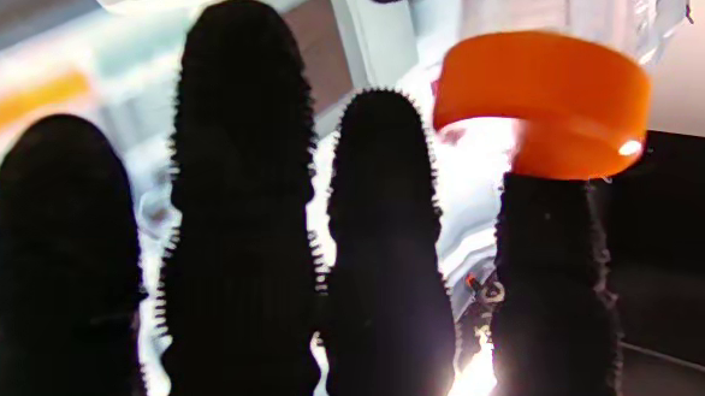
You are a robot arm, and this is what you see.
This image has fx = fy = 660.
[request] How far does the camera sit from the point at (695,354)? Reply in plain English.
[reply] The photo places the point at (695,354) at a depth of 3.58 meters.
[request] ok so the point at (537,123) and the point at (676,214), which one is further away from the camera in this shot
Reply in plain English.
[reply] Depth comparison of the point at (537,123) and the point at (676,214): the farther is the point at (676,214).
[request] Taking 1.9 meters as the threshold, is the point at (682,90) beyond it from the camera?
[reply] yes
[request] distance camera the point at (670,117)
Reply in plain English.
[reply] The point at (670,117) sits 4.02 meters from the camera.
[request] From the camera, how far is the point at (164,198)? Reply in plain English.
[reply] The scene depth at the point at (164,198) is 0.73 meters.
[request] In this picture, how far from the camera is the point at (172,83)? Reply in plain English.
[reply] The camera is separated from the point at (172,83) by 0.74 meters.
